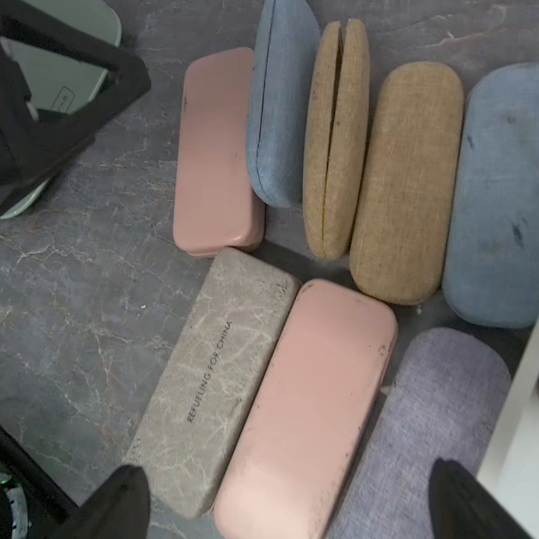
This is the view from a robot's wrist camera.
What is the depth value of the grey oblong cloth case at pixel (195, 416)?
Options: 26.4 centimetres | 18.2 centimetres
26.4 centimetres
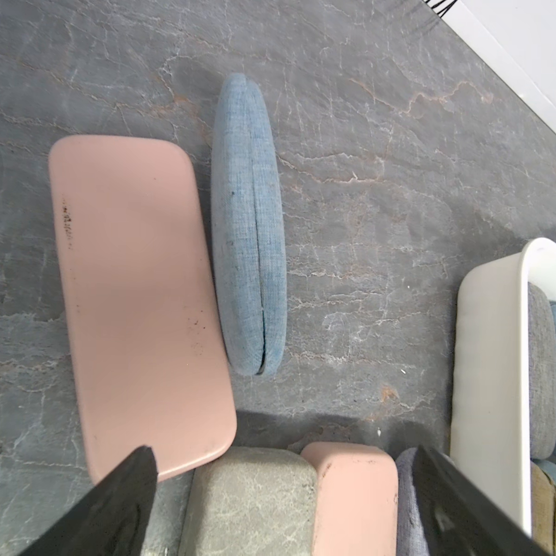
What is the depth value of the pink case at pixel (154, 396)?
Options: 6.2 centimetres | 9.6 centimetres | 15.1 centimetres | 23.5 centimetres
15.1 centimetres
